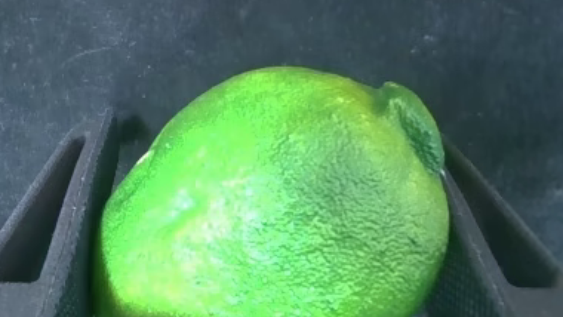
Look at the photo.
the spot at (411,231) or the spot at (494,114) nearer camera ... The spot at (411,231)
the lime @ (274,233) to the spot at (494,114) dist ... 7 centimeters
depth order the spot at (203,172) vs the spot at (25,49) - farther ... The spot at (25,49)
the spot at (25,49) → the spot at (203,172) length ... 6 centimeters
the spot at (345,85) distance to camera ... 10 centimeters
the spot at (399,92) ↔ the spot at (328,125) distance ... 2 centimeters
lens-to-lime @ (274,233) distance ... 8 centimeters
estimated depth of the spot at (328,125) ... 9 centimeters
